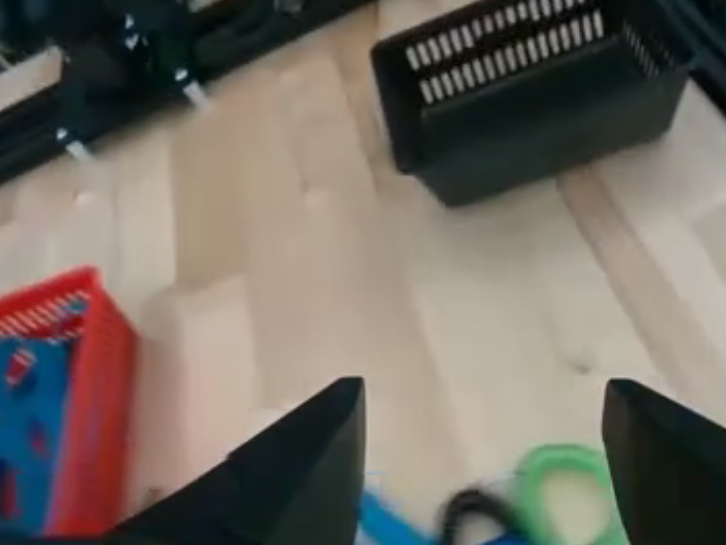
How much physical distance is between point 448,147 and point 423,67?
0.052 metres

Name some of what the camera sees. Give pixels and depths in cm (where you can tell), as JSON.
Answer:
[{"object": "red tray", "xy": [11, 409], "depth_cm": 38.8}, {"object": "green ring", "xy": [568, 492]}]

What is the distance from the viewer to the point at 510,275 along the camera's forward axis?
1.092 feet

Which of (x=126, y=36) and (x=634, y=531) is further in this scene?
(x=126, y=36)

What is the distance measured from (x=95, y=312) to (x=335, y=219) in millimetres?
141

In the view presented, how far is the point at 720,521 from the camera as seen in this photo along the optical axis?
0.225 feet

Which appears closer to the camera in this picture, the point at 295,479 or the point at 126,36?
the point at 295,479

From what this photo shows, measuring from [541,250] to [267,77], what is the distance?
268 mm

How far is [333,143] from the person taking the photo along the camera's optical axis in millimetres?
437

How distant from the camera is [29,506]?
1.162ft

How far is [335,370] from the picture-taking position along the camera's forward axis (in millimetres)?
343

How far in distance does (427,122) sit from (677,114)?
143mm

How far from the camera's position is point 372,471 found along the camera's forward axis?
30.6cm

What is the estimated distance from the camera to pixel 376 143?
1.381 ft

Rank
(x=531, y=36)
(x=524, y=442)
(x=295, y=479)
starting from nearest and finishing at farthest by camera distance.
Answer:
(x=295, y=479), (x=524, y=442), (x=531, y=36)

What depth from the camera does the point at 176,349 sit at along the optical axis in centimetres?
39.4

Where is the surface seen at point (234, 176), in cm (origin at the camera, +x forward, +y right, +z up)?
(45.7, -8.5, 6.4)

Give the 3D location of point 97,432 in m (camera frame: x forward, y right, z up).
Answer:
(0.351, -0.135, -0.082)
